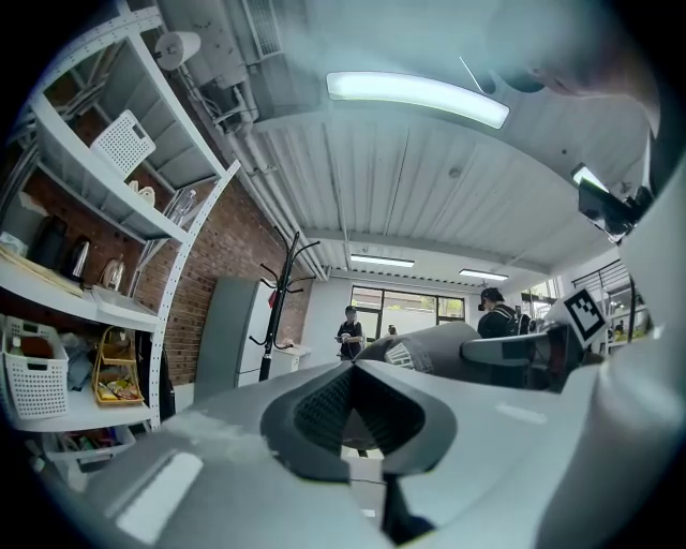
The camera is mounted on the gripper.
**Checking: how far is the cap at 429,345 from my camera right now? Measure in m. No need to be exact.**
~0.2m

